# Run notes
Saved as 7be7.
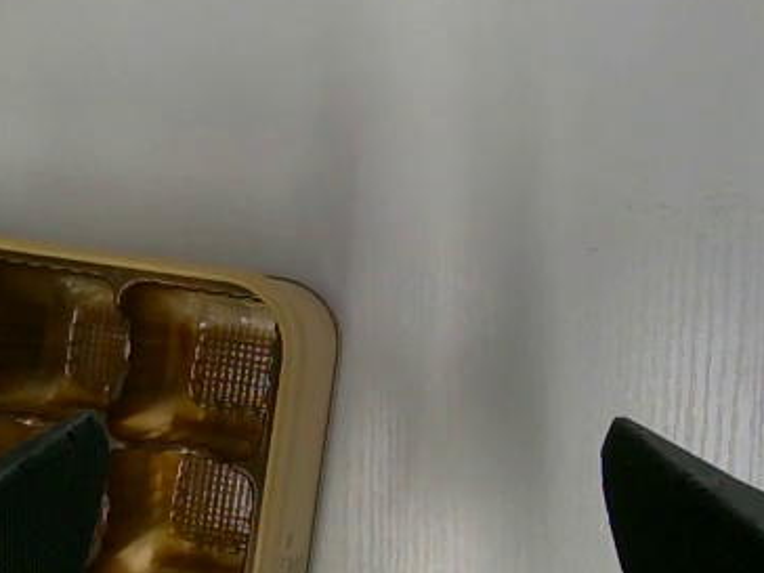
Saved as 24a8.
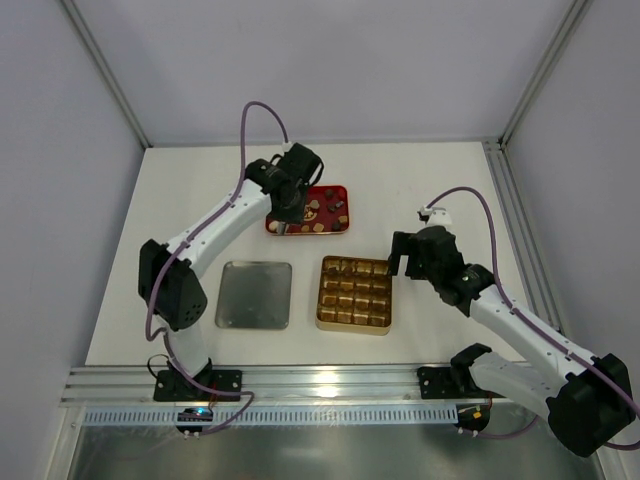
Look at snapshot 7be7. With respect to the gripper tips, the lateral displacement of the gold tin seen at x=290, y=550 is 1.8 centimeters to the left.
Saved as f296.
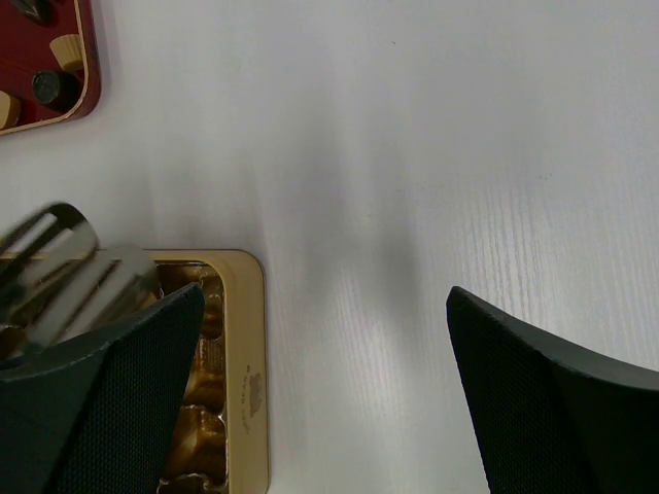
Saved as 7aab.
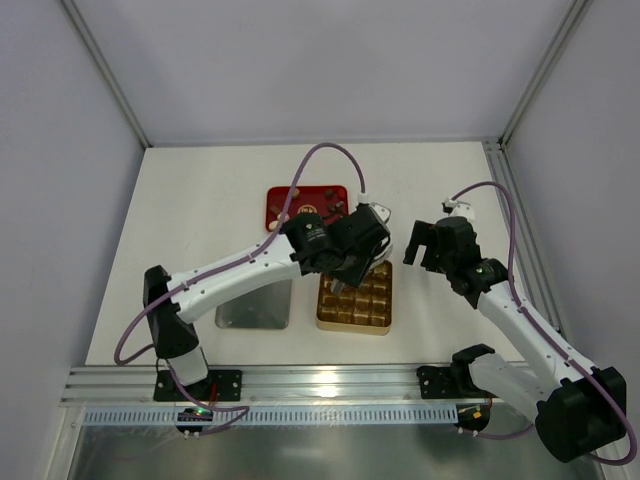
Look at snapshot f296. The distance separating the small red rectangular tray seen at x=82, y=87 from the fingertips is 25.9 centimeters.
